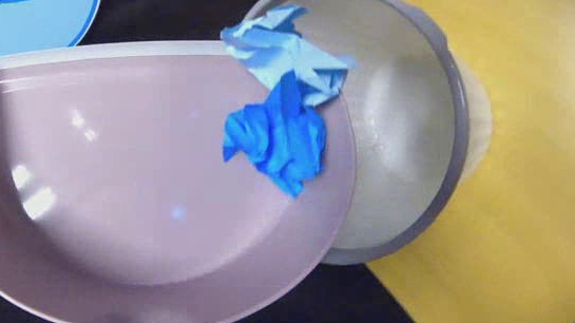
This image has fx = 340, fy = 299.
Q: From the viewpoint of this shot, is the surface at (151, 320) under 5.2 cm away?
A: No
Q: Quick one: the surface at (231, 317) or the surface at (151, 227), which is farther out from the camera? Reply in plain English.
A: The surface at (151, 227) is further away.
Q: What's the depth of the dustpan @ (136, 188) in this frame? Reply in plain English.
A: Roughly 14.3 cm from the viewpoint.
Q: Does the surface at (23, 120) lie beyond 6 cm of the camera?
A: Yes
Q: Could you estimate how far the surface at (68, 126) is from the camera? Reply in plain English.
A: Maybe 13.3 cm.
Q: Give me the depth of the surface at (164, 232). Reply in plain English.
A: Around 14.3 cm.
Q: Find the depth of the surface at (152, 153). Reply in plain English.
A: Roughly 14.7 cm.
